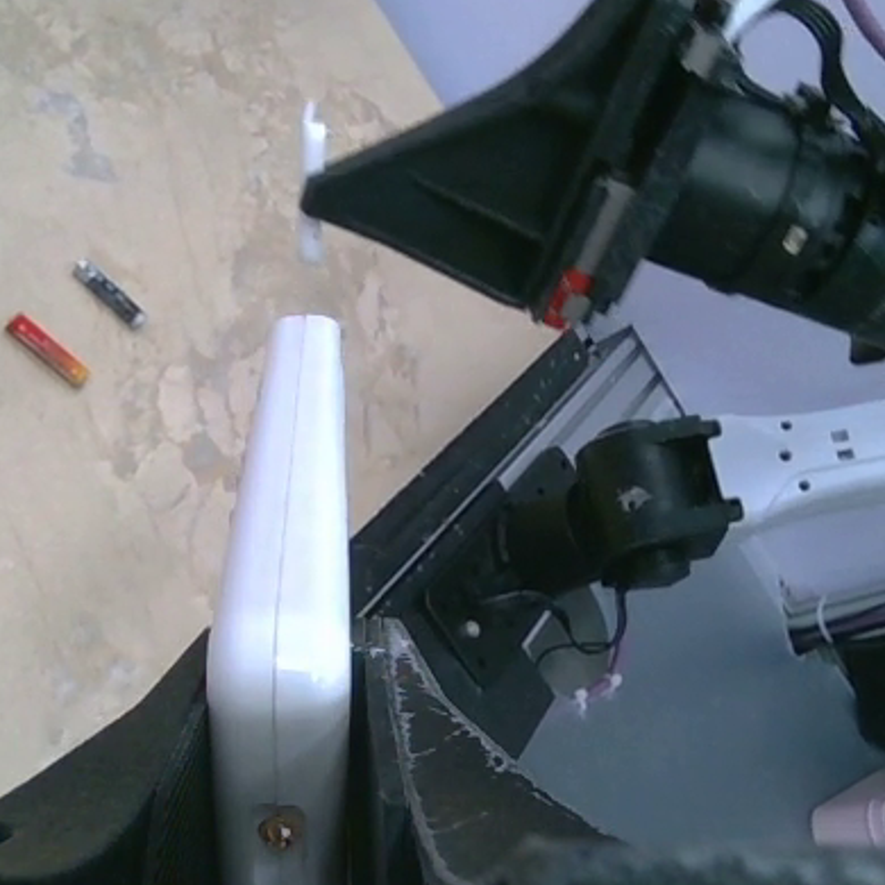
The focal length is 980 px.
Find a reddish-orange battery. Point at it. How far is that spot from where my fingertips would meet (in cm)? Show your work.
Where the fingertips would meet: pixel (307, 634), depth ≈ 14.8 cm
Reddish-orange battery: pixel (28, 330), depth ≈ 45.0 cm
Ahead = object depth − fingertip depth = 45.0 − 14.8 = 30.2 cm
Right of the fingertips ≈ -14.6 cm
Down from the fingertips ≈ -9.1 cm
Straight-line distance = √(ahead² + right² + down²) = √(30.2² + (-14.6)² + (-9.1)²) = 34.8 cm
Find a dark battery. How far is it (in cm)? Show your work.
Location: (100, 284)
Edges: (75, 262), (143, 323)
Apparent span = √((143 − 75)² + (323 − 262)²) = 91 px
True span ≈ 4.4 cm
Distance = focal length × true span ÷ apparent span = 980 × 4.4 ÷ 91 = 47.4 cm
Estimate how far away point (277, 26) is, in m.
0.666
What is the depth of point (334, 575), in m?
0.122
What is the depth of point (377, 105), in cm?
71.2
